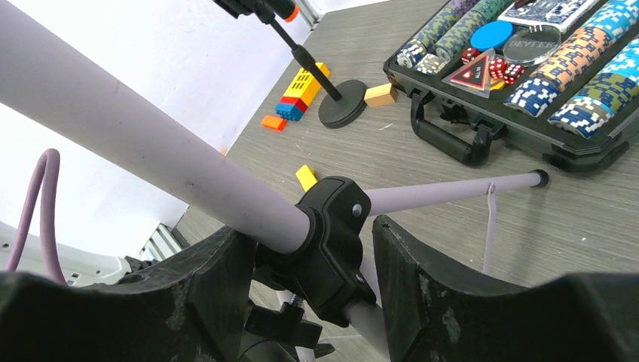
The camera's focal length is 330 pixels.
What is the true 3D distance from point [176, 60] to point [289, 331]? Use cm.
It comes to 77.4 cm.

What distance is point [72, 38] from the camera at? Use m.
Depth: 0.647 m.

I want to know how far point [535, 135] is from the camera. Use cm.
Roughly 32.6 cm from the viewpoint.

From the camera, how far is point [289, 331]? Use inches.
Close to 7.5 in.

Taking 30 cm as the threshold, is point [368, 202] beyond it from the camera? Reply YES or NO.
NO

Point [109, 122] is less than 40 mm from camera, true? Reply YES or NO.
NO

